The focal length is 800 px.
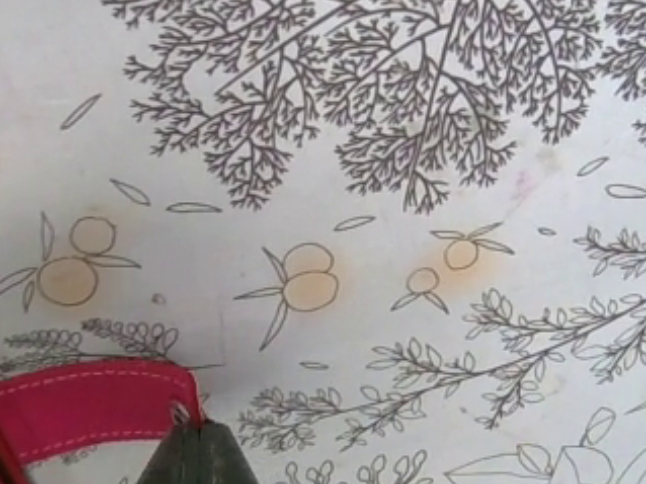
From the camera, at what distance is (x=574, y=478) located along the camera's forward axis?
7.62 inches

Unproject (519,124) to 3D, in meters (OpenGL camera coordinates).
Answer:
(0.035, 0.021, -0.154)

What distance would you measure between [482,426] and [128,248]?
9.0 centimetres

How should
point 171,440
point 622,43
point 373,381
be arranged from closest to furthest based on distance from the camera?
point 171,440 → point 622,43 → point 373,381

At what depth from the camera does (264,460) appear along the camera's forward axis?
175 millimetres

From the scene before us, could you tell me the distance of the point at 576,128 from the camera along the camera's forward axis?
6.16 inches

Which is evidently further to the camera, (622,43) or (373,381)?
(373,381)

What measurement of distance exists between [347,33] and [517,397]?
89 mm

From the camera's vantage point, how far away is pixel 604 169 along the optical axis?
16.1 centimetres

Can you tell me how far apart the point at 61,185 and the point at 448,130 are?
0.071 m

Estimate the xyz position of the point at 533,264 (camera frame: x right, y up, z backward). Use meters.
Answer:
(0.041, -0.005, -0.167)

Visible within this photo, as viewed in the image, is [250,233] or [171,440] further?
[250,233]

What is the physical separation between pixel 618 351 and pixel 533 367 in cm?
1.9

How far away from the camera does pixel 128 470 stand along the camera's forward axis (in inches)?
6.69

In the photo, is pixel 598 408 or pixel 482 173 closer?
pixel 482 173

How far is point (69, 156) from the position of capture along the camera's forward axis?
140mm

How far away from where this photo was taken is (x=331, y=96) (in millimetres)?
145

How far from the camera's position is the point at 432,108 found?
0.149 metres

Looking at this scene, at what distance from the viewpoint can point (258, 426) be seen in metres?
0.171

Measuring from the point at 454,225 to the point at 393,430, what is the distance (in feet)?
0.162

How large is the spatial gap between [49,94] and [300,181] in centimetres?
4.7

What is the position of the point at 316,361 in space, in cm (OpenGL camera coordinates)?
(-0.1, -2.5, -16.7)

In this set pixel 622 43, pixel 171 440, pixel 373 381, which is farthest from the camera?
pixel 373 381
